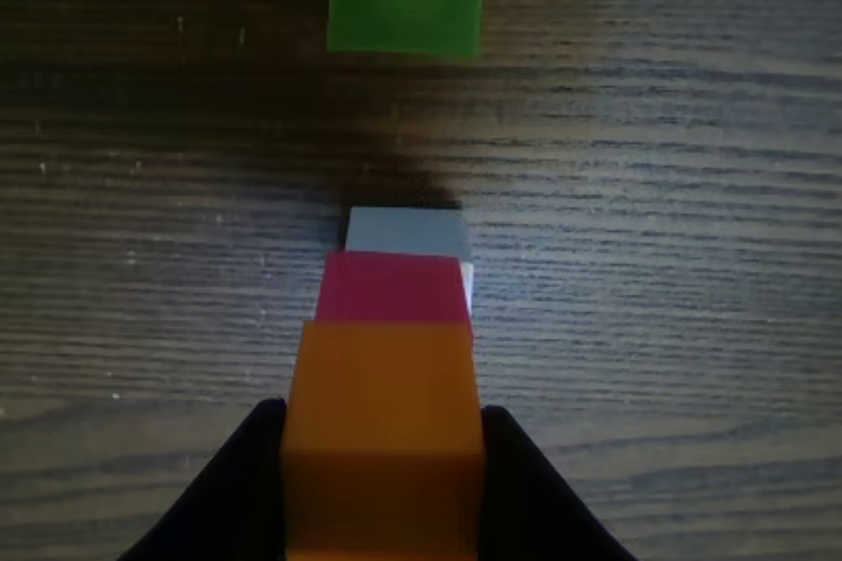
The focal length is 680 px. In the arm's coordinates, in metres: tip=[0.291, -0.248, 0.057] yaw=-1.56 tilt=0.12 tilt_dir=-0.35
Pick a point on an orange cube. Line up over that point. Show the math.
Orange cube: pixel (384, 442)
Where the gripper would land: (374, 447)
Gap right in the image ≈ 0.001 m
Gap up in the image ≈ 0.011 m
Image right, in the arm's axes = (cos(yaw), sin(yaw)) = (cos(-1.56), sin(-1.56)) = (0.011, -1.000)
Image up, in the arm's axes = (-sin(yaw), cos(yaw)) = (1.000, 0.011)
Move = gap right * image right + gap up * image up = 0.001 * (0.011, -1.000) + 0.011 * (1.000, 0.011) = (0.011, -0.001) m
New position = tip + move = (0.291, -0.248) + (0.011, -0.001) = (0.302, -0.249) m
Length of the move = sqrt(0.011^2 + (-0.001)^2) = 0.011 m
Lined up before the move (within 0.02 m)? 0.011 < 0.02, so yes
